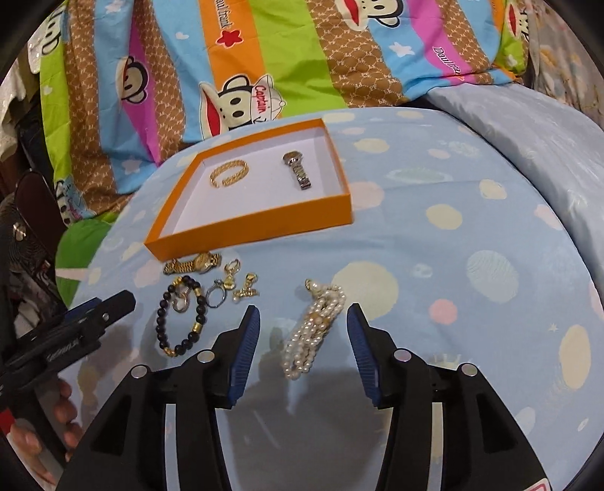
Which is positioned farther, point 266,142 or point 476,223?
point 266,142

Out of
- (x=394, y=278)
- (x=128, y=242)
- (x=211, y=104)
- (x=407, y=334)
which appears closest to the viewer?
(x=407, y=334)

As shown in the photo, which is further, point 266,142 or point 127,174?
point 127,174

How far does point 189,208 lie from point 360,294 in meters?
0.242

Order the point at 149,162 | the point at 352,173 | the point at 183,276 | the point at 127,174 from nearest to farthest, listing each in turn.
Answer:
1. the point at 183,276
2. the point at 352,173
3. the point at 127,174
4. the point at 149,162

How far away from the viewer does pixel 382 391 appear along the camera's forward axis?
6.2 centimetres

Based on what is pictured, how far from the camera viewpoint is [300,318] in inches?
6.00

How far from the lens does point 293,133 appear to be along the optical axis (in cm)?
32.5

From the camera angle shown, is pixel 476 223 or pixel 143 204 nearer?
pixel 476 223

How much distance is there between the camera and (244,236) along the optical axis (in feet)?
0.671

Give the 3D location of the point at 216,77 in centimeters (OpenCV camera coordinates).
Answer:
(-21.2, -42.8, 42.1)

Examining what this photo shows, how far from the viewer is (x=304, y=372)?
0.128 meters

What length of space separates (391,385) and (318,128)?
344mm

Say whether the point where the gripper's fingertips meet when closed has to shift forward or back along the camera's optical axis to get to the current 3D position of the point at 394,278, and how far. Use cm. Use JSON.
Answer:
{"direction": "forward", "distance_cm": 2.6}

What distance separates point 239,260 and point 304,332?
0.094 metres

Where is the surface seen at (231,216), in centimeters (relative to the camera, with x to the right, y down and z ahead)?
(-7.7, -4.1, 24.4)

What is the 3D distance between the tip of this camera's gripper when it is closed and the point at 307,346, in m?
0.019

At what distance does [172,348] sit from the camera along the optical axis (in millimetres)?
157

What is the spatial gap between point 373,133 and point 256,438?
37.9cm

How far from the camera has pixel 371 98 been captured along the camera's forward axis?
0.422 meters

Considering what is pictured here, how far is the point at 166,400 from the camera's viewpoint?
5.8cm

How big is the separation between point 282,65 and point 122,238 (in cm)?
50.2

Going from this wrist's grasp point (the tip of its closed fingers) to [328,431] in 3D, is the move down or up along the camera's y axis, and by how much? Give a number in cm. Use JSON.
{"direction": "down", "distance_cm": 6.3}

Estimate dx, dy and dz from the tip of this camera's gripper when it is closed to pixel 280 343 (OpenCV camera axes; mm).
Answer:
(-16, 21, 15)

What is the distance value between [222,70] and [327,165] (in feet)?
1.452

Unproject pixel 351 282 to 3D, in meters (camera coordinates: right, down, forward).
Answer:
(0.034, 0.020, 0.162)

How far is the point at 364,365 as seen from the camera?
83 millimetres
